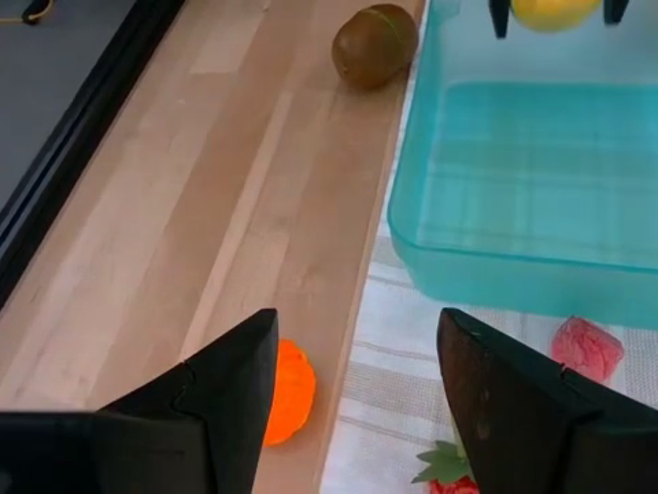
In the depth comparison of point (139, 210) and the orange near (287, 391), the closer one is the orange near (287, 391).
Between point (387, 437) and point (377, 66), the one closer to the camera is point (387, 437).
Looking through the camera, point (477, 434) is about eight centimetres away.
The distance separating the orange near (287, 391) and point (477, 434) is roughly thirteen centimetres.
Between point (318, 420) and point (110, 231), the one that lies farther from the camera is point (110, 231).
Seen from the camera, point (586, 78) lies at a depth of thirty centimetres.
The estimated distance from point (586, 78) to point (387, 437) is twenty-six centimetres.
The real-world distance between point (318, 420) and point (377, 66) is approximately twenty-three centimetres.
